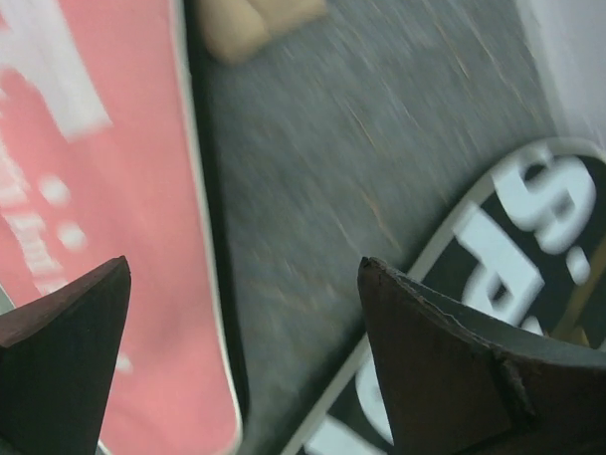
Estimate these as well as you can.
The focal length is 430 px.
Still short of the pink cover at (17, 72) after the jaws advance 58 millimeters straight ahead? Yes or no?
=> yes
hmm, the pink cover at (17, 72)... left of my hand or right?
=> left
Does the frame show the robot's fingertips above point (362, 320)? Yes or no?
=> yes
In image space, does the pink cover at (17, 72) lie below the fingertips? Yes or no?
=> no
